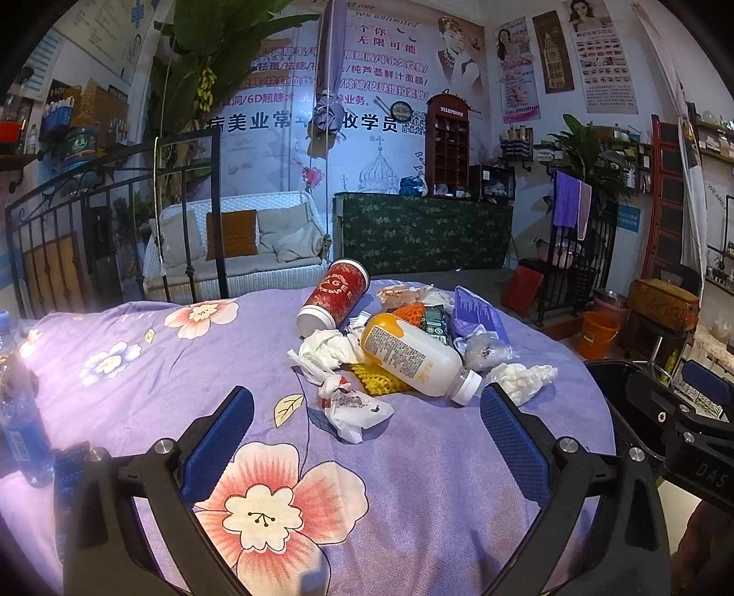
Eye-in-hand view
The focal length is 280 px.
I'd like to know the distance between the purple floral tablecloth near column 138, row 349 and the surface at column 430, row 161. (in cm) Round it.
303cm

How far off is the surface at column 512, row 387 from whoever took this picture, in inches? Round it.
11in

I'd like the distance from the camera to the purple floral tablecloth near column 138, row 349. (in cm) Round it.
36cm

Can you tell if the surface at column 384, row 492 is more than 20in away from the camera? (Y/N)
N

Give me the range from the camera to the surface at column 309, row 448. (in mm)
235mm

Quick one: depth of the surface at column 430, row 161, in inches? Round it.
105in

